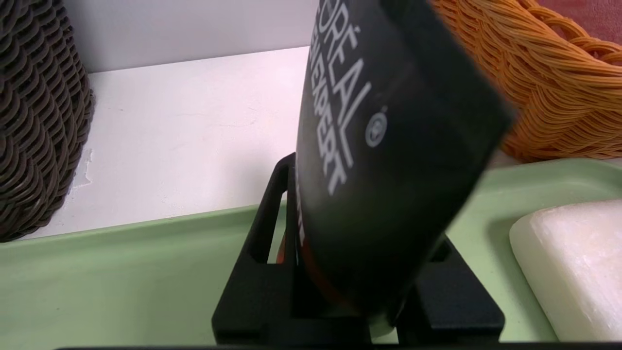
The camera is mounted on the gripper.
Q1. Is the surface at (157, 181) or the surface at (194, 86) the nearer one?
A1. the surface at (157, 181)

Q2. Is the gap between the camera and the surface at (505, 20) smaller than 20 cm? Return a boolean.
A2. true

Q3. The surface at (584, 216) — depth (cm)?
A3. 13.0 cm

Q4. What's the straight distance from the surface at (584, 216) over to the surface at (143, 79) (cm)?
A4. 29.5 cm

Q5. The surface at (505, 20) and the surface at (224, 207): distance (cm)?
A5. 15.8 cm

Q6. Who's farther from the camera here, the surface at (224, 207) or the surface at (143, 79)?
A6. the surface at (143, 79)

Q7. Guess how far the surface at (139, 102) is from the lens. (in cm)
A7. 23.7 cm

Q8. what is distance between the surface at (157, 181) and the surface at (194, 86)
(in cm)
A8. 9.1 cm

